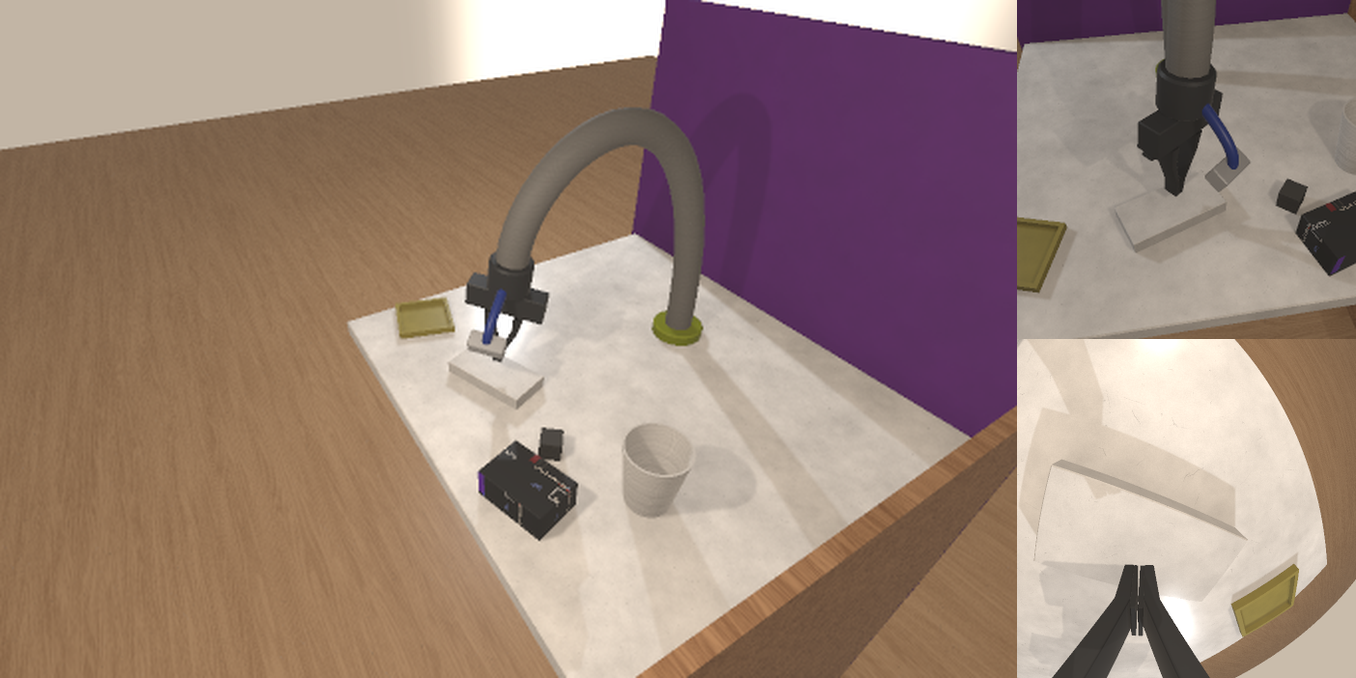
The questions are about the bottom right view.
What distance is the box near column 1131, row 532 from the camera at?
[1] 12 cm [2] 52 cm [3] 24 cm [4] 5 cm
=> 1
From this vantage point, how far off is the tray near column 1268, row 603?
[1] 25 cm [2] 13 cm
=> 1
Please tell me the depth of the surface at column 1019, row 446 as seen from the camera.
[1] 18 cm [2] 9 cm
=> 2
Judge whether the surface at column 1050, row 514 lies more than 6.1 cm away from the camera.
[1] Yes [2] No
=> 1
Looking at this photo, what's the depth of the surface at column 1325, row 510?
[1] 305 cm [2] 139 cm [3] 63 cm
=> 2
